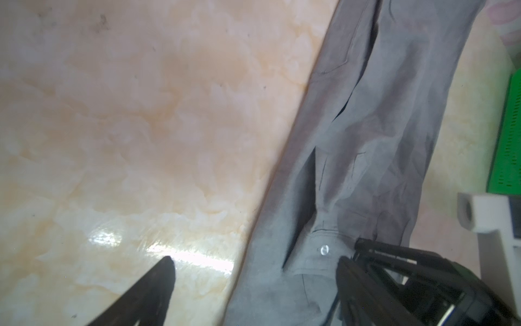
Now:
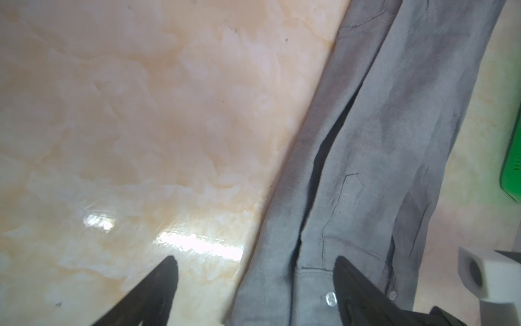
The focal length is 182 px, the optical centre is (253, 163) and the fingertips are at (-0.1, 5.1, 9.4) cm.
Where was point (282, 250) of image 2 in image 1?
[267, 268]
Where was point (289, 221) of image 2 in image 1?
[271, 242]
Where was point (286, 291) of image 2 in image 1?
[271, 306]
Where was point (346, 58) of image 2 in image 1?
[316, 99]
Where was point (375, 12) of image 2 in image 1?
[340, 62]
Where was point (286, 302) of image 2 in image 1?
[271, 316]
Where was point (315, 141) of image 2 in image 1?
[292, 171]
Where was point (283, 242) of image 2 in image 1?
[266, 261]
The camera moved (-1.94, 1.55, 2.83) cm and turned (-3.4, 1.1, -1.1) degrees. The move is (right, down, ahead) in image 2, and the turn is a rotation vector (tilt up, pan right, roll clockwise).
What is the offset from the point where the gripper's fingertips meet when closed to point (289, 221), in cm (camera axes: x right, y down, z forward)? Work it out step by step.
Match in image 1: (271, 242)
Lens distortion: small
Without the rotation = (271, 242) rotated by (3.4, -1.1, 1.1) degrees = (266, 230)
Parallax in x = 266 - 289 = -23 px
Pixels from centre = 266 - 253 = 13 px
Depth = (focal length * move right - pixels from centre * move ahead) / parallax = (182 * (-1.94) - 13 * 2.83) / (-23) = (-353.08 - 36.79) / (-23) = -389.87 / (-23) = 17.0 cm
Right of the camera: about 3.3 cm
Down from the camera: about 5.1 cm
From the fingertips = (right, down, depth) - fingertips = (3.3, 5.1, 17.0) - (-0.1, 5.1, 9.4) = (3.4, 0.0, 7.6) cm
Would the fingertips close on that exact spot? no
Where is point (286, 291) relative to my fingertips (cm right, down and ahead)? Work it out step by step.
Match in image 1: (271, 306)
Lens distortion: small
Without the rotation = (271, 306) rotated by (3.4, -1.1, 1.1) degrees = (264, 289)
Parallax in x = 264 - 286 = -22 px
Pixels from centre = 264 - 253 = 11 px
Depth = (focal length * move right - pixels from centre * move ahead) / parallax = (182 * (-1.94) - 11 * 2.83) / (-22) = (-353.08 - 31.13) / (-22) = -384.21 / (-22) = 17.5 cm
Right of the camera: about 3.2 cm
Down from the camera: about 11.5 cm
From the fingertips = (right, down, depth) - fingertips = (3.2, 11.5, 17.5) - (-0.1, 5.1, 9.4) = (3.3, 6.4, 8.1) cm
Would the fingertips close on that exact spot? no
